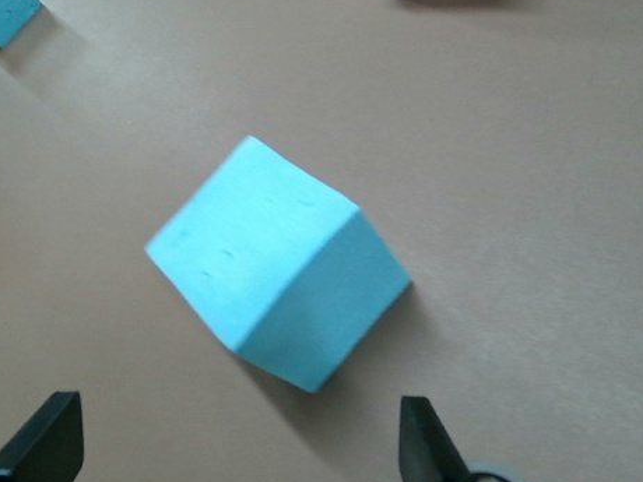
**how far is point column 459, row 299 from point column 487, row 218 in real life**
The distance is about 1.4 inches.

**What's the distance to point column 492, row 228 from the camera position?**
Point column 492, row 228 sits about 8.6 inches away.

**Estimate how far point column 227, row 83 lies from point column 238, row 260 in the physical scene.**
7.2 inches

**Could you estimate how far point column 502, row 271 is from the camera?**
That's 8.2 inches.

**For this image, determine the depth of point column 510, row 116.**
I'd say 9.3 inches.

**Which is closer to where the photo was taken from, point column 238, row 260 or point column 459, row 299?**
Going with point column 238, row 260.

